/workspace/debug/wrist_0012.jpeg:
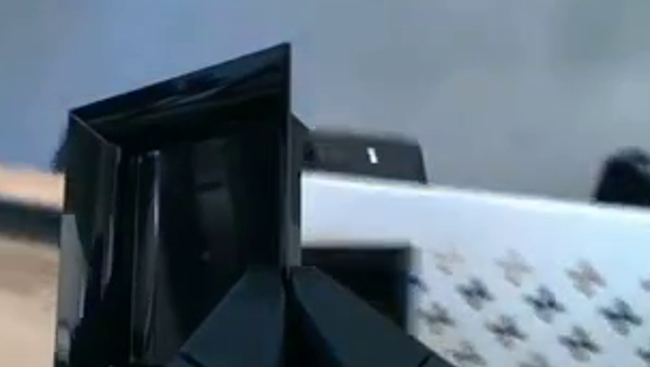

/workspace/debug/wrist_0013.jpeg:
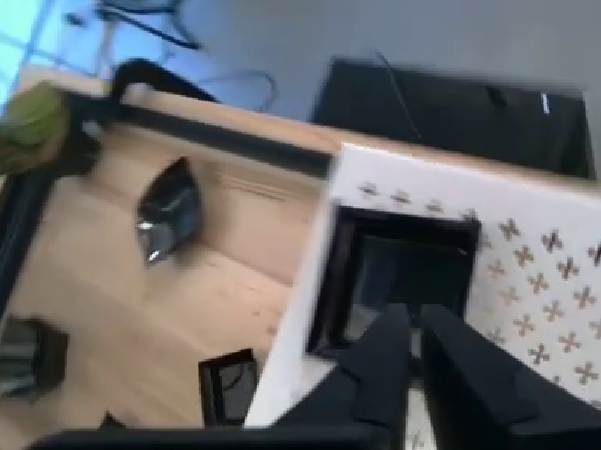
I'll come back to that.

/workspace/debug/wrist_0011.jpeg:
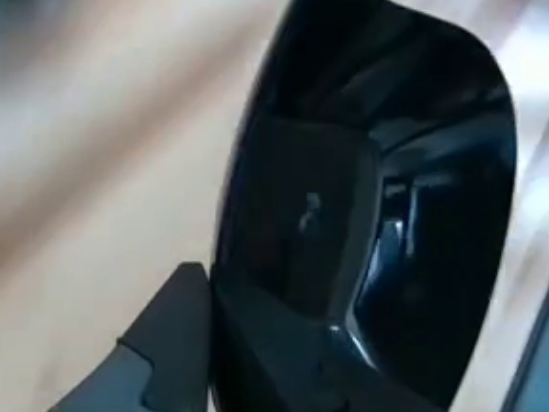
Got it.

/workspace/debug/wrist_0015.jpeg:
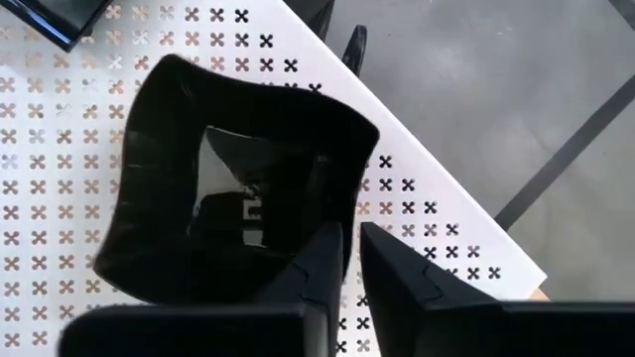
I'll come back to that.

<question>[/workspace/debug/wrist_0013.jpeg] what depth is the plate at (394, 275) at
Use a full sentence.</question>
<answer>Measured from the camera, the plate at (394, 275) is 0.190 m away.</answer>
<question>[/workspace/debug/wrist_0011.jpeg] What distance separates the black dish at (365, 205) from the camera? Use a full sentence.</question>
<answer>The black dish at (365, 205) has a depth from the camera of 0.143 m.</answer>
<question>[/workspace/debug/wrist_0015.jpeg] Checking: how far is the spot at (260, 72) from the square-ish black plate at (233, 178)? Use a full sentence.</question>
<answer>The Euclidean distance from the spot at (260, 72) to the square-ish black plate at (233, 178) measures 0.050 m.</answer>
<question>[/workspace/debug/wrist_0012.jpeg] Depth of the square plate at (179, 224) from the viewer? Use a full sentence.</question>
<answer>Along the camera's viewing axis, the square plate at (179, 224) is 0.135 m out.</answer>
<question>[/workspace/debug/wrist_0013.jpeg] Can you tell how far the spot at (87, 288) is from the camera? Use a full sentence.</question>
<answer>The spot at (87, 288) has a depth from the camera of 0.579 m.</answer>
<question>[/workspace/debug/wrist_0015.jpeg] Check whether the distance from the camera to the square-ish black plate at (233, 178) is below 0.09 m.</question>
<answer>No</answer>
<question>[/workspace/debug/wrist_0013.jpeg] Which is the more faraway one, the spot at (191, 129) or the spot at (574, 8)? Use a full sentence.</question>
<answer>Of the spot at (191, 129) and the spot at (574, 8), the one farther from the camera is the spot at (574, 8).</answer>
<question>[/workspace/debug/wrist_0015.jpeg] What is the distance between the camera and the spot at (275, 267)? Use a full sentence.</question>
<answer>The camera sees the spot at (275, 267) at a depth of 0.145 m.</answer>
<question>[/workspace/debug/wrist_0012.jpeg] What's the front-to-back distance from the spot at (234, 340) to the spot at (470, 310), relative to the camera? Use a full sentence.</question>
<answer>Taking the spot at (234, 340) as the reference, the spot at (470, 310) is farther away by 0.098 m.</answer>
